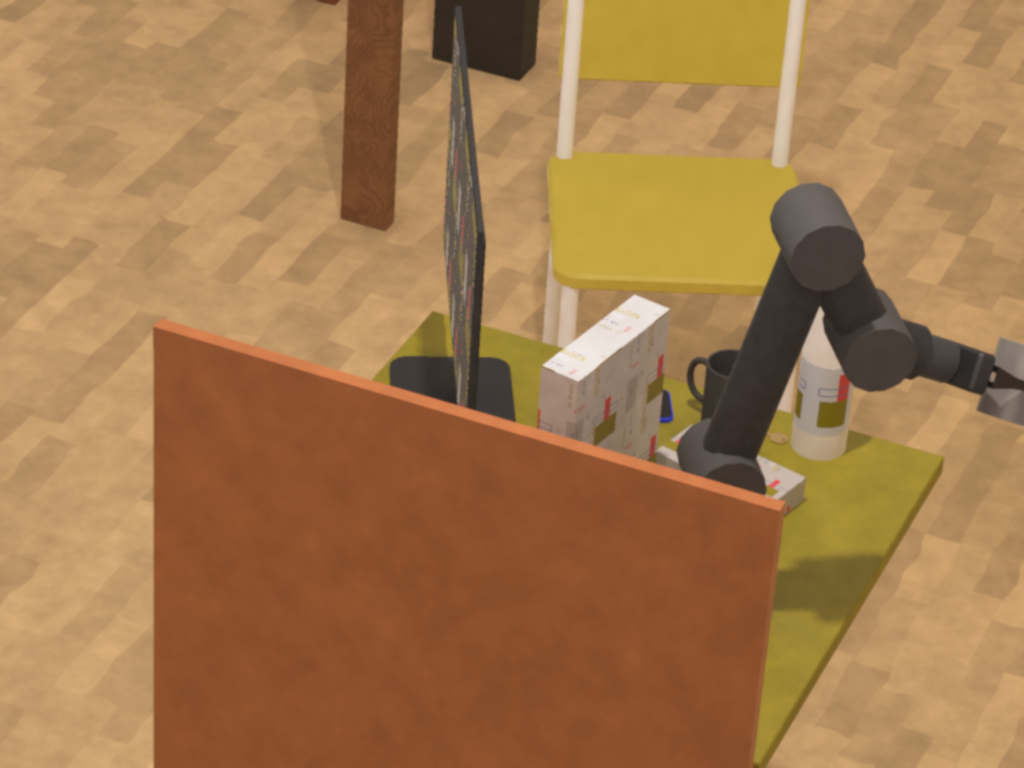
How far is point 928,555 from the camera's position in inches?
234.51

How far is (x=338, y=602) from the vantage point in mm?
4248

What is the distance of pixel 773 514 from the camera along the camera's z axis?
3.911 meters

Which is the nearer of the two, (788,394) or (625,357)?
(625,357)

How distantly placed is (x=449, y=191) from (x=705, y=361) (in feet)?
1.434

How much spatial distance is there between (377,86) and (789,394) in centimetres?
113.6

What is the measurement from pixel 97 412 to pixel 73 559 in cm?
43.8

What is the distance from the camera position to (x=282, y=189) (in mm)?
6856

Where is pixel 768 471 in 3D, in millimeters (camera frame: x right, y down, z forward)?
(344, 117, 4661)

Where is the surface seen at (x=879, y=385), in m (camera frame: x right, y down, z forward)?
(0.453, 0.002, 4.285)

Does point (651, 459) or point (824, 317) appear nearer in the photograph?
point (824, 317)

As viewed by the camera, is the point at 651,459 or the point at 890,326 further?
the point at 651,459

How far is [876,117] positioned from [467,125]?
2.831 m

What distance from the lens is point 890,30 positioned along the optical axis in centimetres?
756.7

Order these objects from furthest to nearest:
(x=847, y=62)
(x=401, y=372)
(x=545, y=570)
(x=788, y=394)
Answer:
1. (x=847, y=62)
2. (x=788, y=394)
3. (x=401, y=372)
4. (x=545, y=570)

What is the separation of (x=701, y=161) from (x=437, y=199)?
884mm

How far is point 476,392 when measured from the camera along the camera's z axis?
15.672 ft

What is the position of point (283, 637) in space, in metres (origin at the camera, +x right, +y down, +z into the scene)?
(-0.284, 0.315, 4.315)

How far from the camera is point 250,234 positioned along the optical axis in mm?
6707

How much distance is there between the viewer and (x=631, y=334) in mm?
4456

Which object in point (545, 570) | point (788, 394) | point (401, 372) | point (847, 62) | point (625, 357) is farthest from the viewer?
point (847, 62)

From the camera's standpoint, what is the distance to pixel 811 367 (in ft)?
15.375

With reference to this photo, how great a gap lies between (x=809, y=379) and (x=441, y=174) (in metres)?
2.343
